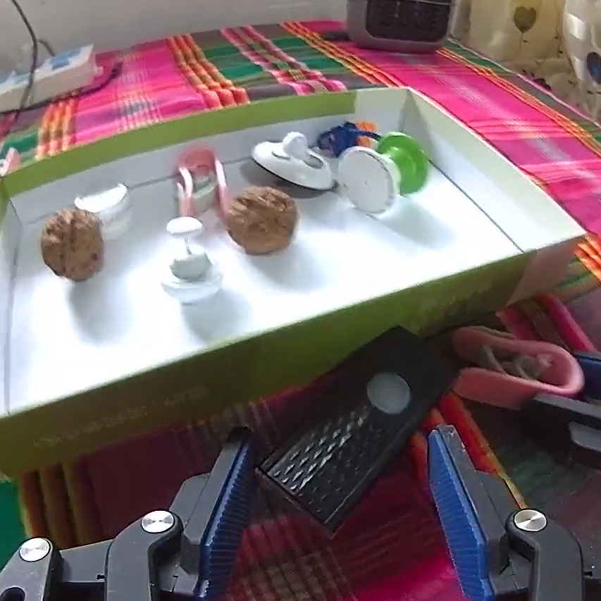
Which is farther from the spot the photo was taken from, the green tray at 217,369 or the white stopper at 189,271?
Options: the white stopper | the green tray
the white stopper
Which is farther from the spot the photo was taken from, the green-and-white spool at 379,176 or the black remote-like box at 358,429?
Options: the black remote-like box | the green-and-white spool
the green-and-white spool
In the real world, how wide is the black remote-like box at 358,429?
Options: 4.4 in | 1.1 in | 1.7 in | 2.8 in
1.1 in
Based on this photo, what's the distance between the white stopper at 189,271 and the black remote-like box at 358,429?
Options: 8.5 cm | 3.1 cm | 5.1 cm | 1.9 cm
8.5 cm
